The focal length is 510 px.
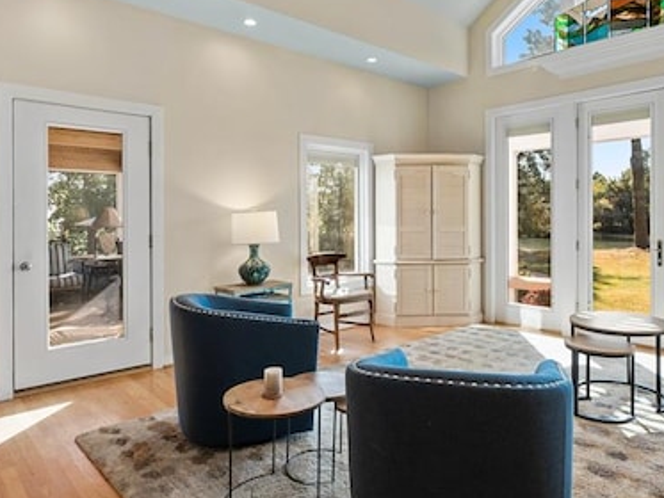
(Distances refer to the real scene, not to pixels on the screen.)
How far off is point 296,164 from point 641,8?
3589 millimetres

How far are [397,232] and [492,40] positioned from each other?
2.51 meters

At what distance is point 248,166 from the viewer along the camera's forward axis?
497 centimetres

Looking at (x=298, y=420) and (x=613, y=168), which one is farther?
(x=613, y=168)

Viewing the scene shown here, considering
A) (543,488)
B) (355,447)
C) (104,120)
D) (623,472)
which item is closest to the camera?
(543,488)

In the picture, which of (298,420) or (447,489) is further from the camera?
(298,420)

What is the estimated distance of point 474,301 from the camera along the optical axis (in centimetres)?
599

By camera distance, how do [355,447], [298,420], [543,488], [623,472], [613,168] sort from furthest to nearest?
[613,168], [298,420], [623,472], [355,447], [543,488]

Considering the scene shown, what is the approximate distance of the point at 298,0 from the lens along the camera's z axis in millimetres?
4496

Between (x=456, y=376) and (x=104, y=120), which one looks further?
(x=104, y=120)

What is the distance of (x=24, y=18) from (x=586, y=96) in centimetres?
491

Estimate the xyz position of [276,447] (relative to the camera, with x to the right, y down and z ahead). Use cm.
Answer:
(-29, 109, 285)

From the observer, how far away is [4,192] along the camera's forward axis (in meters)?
3.70

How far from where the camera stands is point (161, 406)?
3.54 m

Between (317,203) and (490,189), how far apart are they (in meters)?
2.04

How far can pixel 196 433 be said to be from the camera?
9.31ft

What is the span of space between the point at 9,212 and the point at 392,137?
13.5 ft

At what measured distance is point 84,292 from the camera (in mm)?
4120

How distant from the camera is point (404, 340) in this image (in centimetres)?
524

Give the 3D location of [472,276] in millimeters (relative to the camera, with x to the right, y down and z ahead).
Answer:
(1670, 322, 5953)

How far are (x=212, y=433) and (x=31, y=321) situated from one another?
6.36ft

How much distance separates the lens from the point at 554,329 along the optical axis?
17.8 feet

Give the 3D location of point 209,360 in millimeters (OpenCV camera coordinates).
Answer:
(-638, 584, 2747)
